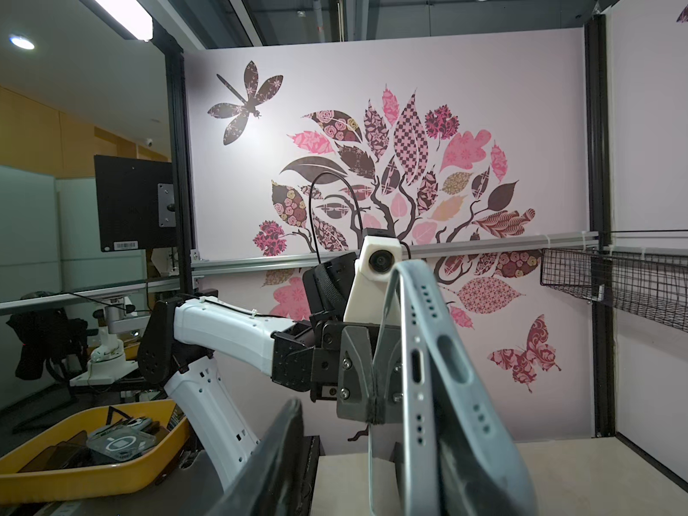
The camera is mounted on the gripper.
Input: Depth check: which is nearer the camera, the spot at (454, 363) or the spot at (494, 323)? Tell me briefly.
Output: The spot at (454, 363) sits closer.
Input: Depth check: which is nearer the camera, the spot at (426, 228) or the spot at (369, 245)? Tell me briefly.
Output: The spot at (369, 245) sits closer.
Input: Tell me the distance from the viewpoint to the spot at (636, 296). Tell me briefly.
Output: Approximately 0.600 m.
